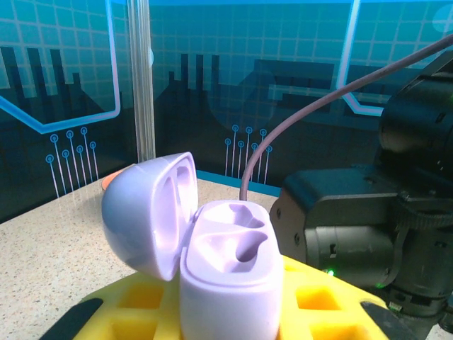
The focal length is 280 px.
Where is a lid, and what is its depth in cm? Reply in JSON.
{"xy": [150, 202], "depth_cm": 5.3}
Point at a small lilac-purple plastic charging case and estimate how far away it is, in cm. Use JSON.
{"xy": [221, 244], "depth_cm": 6.4}
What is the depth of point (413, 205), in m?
0.14
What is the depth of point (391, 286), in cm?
17.3
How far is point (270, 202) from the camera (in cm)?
61.5
